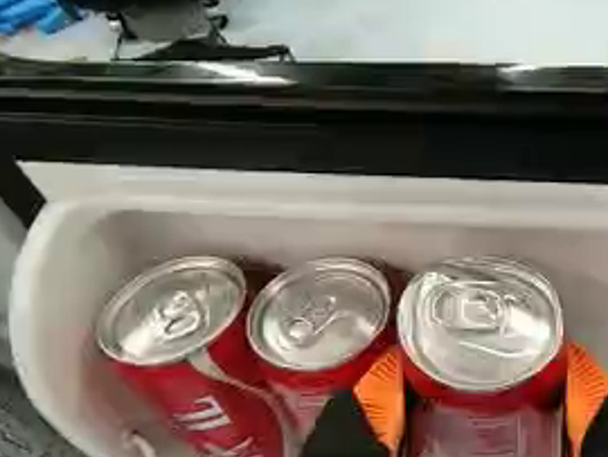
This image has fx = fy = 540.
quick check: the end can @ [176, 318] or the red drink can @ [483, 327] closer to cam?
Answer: the red drink can
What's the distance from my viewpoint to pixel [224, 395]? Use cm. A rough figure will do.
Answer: about 22 centimetres
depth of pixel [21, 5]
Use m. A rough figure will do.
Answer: about 2.95 metres
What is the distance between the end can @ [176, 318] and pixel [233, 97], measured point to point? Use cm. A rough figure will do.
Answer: about 8 centimetres
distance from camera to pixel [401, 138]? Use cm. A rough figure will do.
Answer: about 18 centimetres
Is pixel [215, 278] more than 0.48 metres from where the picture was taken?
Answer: no
